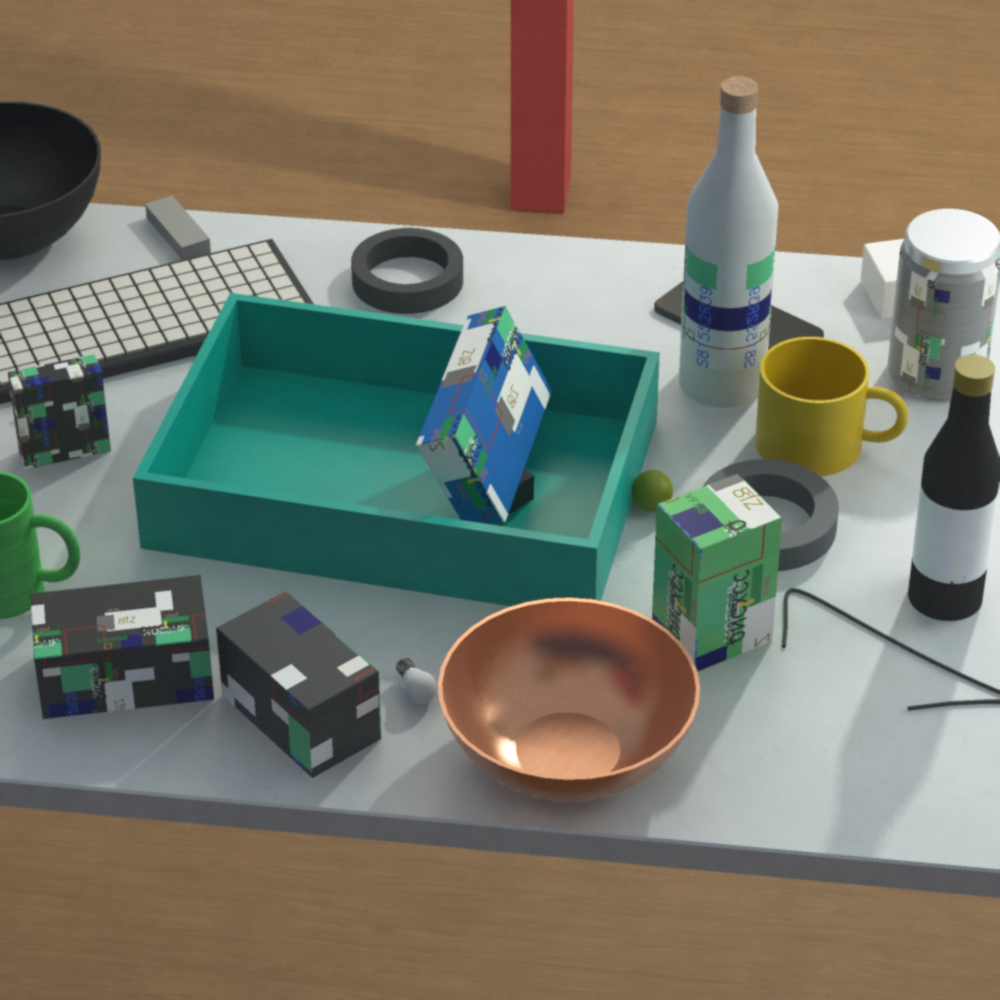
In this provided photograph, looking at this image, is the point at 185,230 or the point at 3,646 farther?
the point at 185,230

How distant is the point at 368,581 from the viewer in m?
2.30

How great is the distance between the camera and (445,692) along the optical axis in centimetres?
211.7

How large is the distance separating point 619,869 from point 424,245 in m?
0.72

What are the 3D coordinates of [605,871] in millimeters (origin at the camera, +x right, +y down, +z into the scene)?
(109, 384, 2949)

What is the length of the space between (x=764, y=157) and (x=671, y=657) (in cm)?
193.5

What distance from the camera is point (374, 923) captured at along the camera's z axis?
289.5 cm

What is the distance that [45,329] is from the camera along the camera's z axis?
2.54 metres

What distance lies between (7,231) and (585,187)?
1.48 m

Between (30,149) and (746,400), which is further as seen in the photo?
(30,149)

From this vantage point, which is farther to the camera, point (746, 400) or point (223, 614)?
point (746, 400)

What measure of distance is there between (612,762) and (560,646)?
0.11 meters

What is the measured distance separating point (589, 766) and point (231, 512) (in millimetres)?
371

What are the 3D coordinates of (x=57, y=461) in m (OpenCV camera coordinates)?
(-0.375, -0.033, 2.418)

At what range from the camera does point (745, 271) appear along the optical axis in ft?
7.82

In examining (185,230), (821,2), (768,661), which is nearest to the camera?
(768,661)

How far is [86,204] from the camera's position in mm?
2624

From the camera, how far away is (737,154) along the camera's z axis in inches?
91.92

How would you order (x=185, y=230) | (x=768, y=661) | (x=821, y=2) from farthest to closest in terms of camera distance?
1. (x=821, y=2)
2. (x=185, y=230)
3. (x=768, y=661)

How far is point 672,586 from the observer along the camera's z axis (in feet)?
7.22

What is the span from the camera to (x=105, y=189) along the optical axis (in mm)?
3920

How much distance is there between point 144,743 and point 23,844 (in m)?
0.87

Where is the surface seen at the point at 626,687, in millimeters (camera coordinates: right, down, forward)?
(97, 143, 2179)
